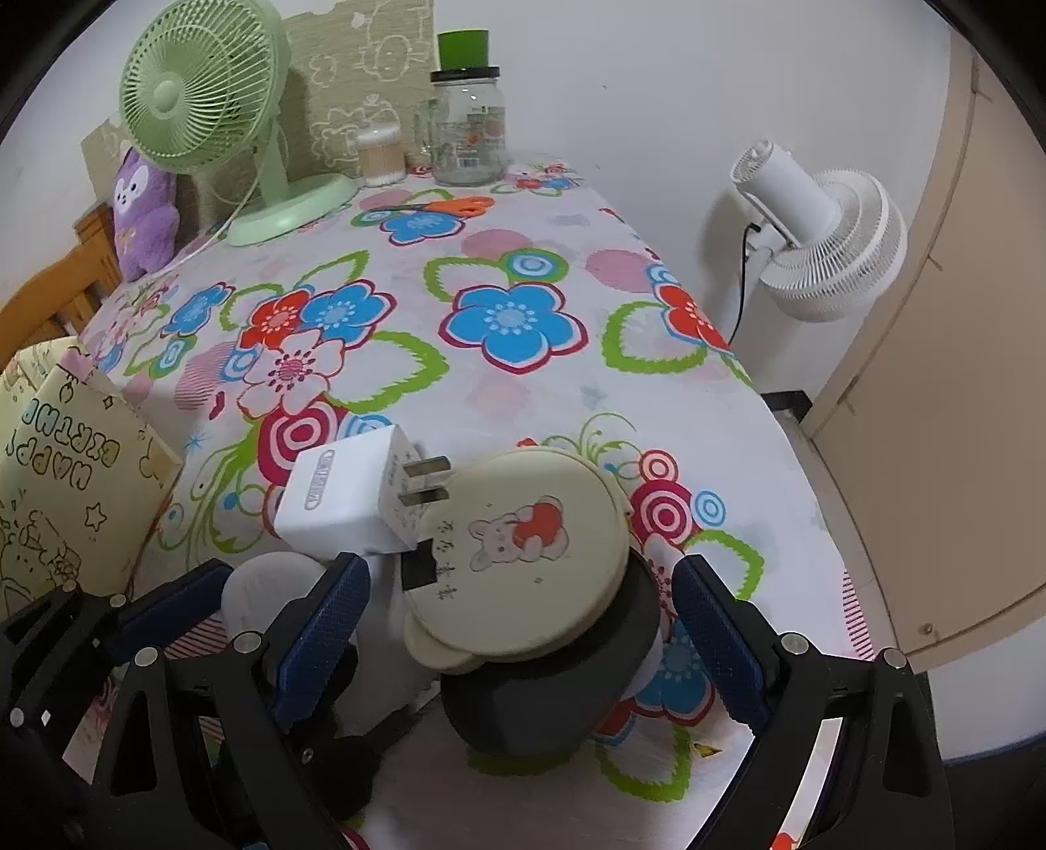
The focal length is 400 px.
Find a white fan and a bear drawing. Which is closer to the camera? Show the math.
White fan: at (816, 236), depth ≈ 38.8 cm
Bear drawing: at (523, 543), depth ≈ 11.4 cm
Depths: 11.4 < 38.8
Closer to the camera: bear drawing
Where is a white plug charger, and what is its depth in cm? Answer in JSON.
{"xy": [346, 496], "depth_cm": 11.6}
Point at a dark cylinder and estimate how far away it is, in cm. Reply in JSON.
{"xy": [556, 700], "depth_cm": 8.8}
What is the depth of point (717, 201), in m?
0.535
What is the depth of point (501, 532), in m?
0.119
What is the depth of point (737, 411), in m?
0.181
